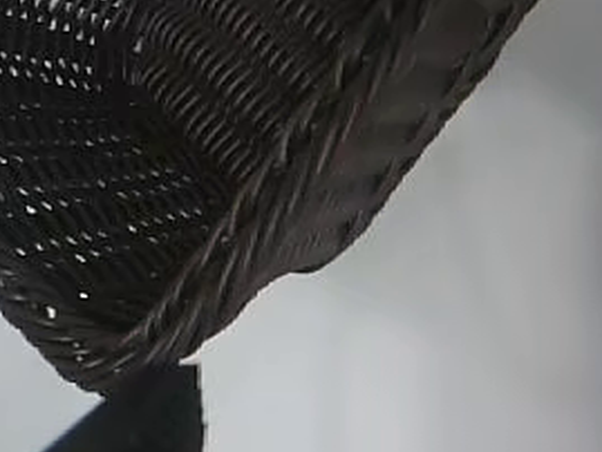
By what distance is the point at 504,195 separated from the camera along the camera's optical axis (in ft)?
1.126

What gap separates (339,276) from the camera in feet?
1.217

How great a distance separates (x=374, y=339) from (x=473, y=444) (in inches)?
1.82

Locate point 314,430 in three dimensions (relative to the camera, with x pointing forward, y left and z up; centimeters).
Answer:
(36.5, -0.5, -6.3)

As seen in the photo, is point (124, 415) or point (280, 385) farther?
point (280, 385)

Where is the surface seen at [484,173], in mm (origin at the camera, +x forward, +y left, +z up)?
(348, -56, 16)

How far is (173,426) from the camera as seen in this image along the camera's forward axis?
116 mm

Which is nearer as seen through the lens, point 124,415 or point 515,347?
point 124,415

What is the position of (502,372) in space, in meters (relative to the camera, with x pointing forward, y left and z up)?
(0.334, -0.059, -0.043)

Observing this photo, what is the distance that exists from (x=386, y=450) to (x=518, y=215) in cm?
8.1

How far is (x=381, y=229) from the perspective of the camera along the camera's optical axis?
0.365 meters

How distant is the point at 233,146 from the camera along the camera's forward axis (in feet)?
1.232

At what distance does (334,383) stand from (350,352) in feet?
0.035

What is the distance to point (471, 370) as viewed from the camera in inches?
13.35

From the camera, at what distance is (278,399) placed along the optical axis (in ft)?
1.228

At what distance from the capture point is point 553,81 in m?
0.340

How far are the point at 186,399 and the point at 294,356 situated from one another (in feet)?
0.837

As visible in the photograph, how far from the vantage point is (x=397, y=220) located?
363 millimetres

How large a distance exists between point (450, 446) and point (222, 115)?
12.9cm

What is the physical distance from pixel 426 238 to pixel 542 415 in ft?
0.217
